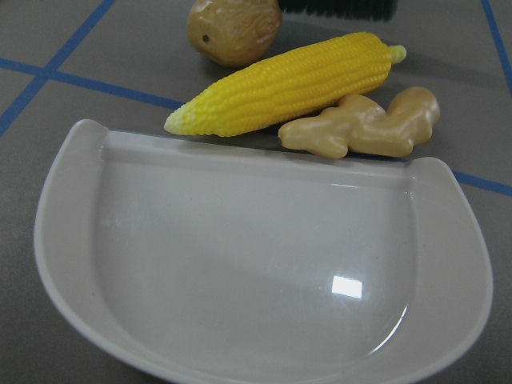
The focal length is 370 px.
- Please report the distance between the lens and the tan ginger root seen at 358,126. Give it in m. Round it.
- 0.26m
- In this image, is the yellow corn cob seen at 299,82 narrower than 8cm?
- Yes
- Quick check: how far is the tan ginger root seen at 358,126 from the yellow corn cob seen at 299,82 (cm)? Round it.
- 5cm
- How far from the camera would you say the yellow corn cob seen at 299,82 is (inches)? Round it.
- 10in
